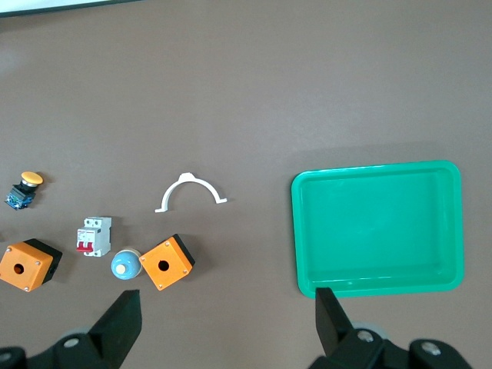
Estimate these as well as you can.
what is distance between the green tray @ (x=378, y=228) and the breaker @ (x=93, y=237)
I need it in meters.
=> 0.575
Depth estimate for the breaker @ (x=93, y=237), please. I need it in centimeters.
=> 57.8
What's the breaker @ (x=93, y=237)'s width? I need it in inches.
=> 2.4
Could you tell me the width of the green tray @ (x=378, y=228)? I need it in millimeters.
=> 328
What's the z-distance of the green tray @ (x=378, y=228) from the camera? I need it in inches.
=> 24.2
